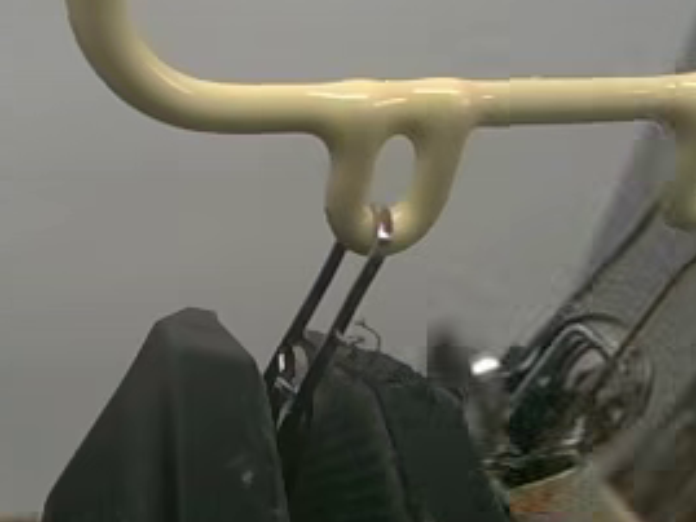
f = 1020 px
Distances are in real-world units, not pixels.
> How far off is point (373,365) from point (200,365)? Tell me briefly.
That's roughly 0.6 in.
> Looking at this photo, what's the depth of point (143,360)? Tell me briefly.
3.2 in or so.
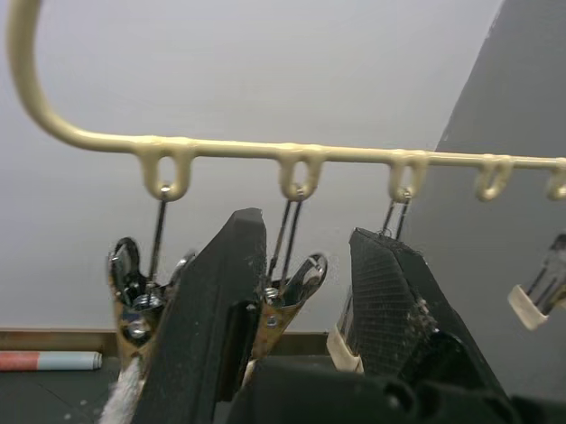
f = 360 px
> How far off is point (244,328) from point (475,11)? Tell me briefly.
That's roughly 29.9 in.
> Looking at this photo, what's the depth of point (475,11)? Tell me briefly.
24.6 in or so.
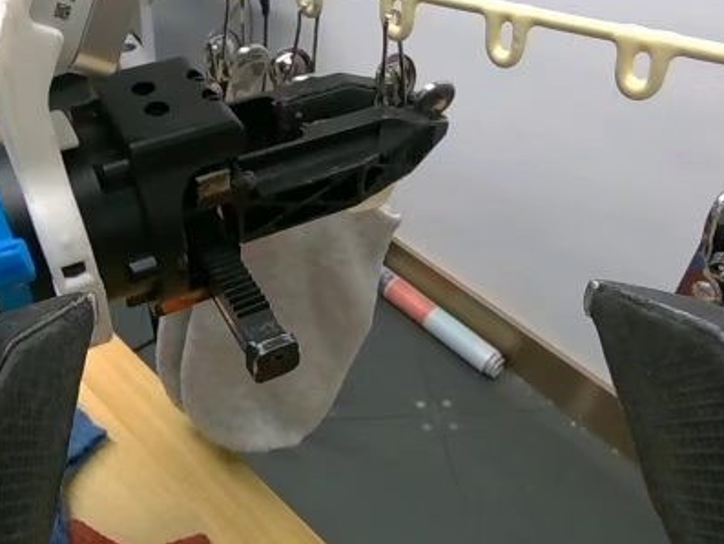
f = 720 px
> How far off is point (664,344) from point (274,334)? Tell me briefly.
That's roughly 3.5 in.
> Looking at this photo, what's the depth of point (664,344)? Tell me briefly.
3.6 in or so.
